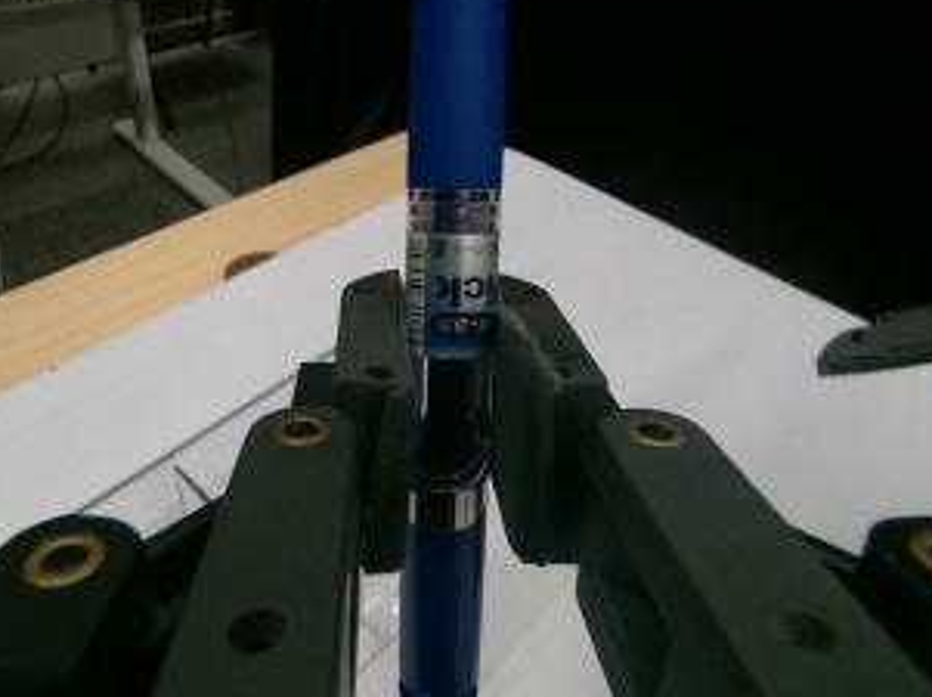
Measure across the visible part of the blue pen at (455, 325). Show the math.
True size ~ 1.2 cm
Edges: (414, 324), (494, 326)
Size in pixels = sqrt((494 - 414)**2 + (326 - 324)**2) = 80 px
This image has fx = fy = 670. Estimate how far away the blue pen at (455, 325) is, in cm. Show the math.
Depth = focal length * true size / size in pixels = 670 * 1.2 / 80 = 10.1 cm
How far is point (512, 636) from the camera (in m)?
0.265
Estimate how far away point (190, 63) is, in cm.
211.7
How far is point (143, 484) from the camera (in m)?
0.301
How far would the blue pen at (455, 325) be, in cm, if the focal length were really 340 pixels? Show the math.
Depth = focal length * true size / size in pixels = 340 * 1.2 / 80 = 5.1 cm
